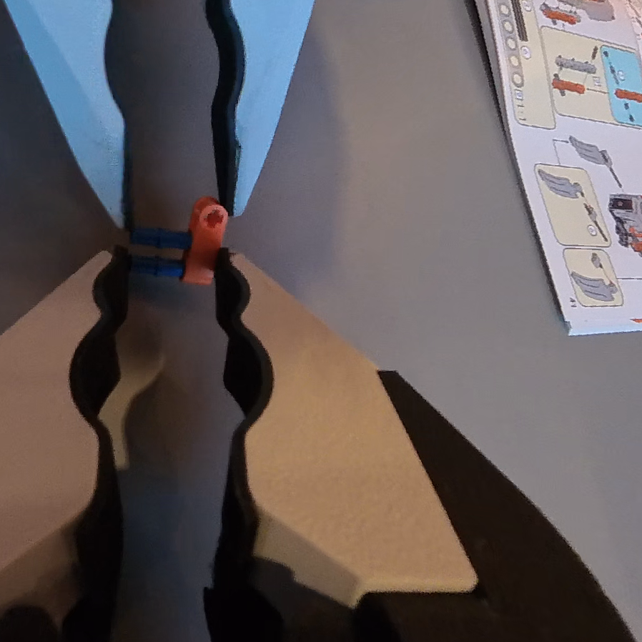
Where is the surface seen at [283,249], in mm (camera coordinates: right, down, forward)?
(-15, -23, 184)

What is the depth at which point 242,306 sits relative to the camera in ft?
0.366

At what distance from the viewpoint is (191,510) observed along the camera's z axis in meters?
0.145

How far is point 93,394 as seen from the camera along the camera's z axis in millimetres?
95

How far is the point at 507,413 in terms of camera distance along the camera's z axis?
0.218 meters

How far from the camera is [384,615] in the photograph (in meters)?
0.066

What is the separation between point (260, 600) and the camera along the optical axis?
149mm

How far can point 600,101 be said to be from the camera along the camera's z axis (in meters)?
0.302

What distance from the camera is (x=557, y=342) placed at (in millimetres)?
243

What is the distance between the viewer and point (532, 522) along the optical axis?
79 millimetres
